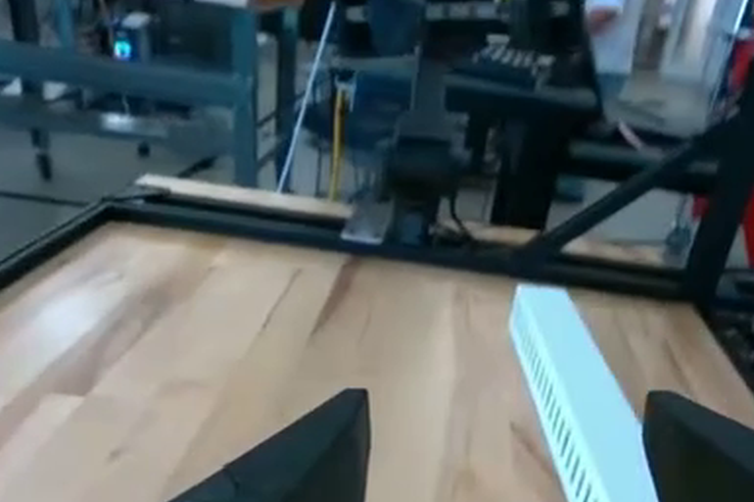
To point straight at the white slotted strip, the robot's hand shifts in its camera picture down.
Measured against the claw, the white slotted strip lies right.
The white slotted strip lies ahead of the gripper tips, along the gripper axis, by 30.8 cm.
